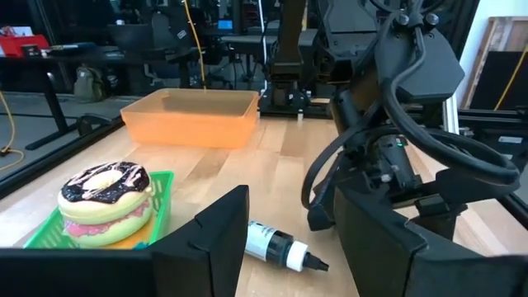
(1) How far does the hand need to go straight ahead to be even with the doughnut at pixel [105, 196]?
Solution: Estimated 119 mm.
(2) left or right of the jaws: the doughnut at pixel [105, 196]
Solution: I'd say left.
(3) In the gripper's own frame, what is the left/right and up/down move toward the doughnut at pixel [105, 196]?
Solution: It's 159 mm left and 68 mm down.
